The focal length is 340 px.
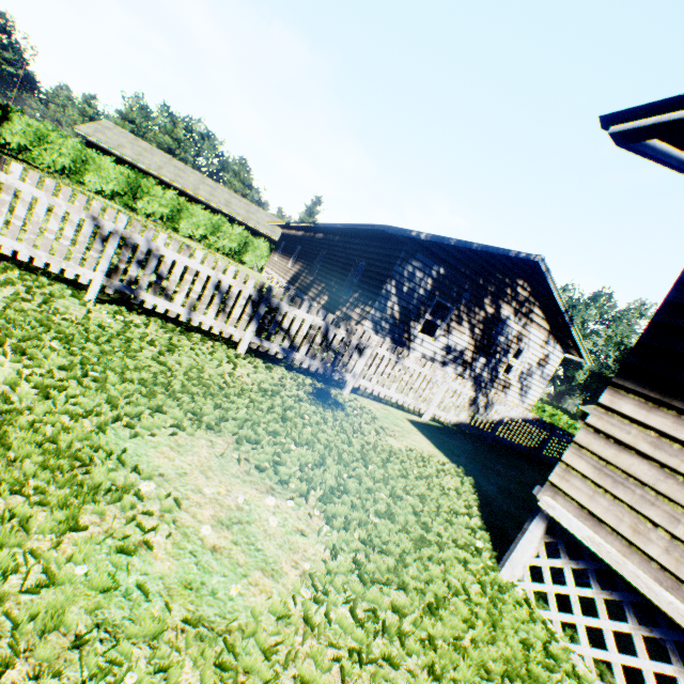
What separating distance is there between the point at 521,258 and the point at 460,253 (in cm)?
293

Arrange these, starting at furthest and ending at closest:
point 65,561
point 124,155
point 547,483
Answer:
point 124,155 > point 547,483 > point 65,561

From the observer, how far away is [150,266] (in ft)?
18.2

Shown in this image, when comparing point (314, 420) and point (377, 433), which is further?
point (377, 433)

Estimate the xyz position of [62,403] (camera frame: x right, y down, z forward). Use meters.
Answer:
(-2.37, 0.52, 2.89)

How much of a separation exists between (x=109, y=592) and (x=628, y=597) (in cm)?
387

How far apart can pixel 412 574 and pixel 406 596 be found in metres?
0.33

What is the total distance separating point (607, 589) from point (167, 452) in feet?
13.3

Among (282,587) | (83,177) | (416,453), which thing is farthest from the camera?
(83,177)

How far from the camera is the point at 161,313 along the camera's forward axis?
6.32 meters

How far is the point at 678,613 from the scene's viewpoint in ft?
8.20

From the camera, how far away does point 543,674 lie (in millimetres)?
2625

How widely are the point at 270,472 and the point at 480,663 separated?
7.08 ft

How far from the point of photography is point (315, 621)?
2.09m

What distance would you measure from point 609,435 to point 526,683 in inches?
86.0

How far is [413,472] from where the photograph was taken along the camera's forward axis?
5.16 meters

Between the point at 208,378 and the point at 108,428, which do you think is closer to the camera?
the point at 108,428

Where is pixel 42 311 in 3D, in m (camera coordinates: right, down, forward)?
(-3.71, -0.38, 4.23)

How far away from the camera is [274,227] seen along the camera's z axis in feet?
114

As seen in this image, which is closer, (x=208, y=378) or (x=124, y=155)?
(x=208, y=378)

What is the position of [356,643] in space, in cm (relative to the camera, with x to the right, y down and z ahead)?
(9, 193, 219)

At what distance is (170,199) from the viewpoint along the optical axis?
26.5 meters

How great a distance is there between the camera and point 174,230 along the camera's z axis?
27547 millimetres
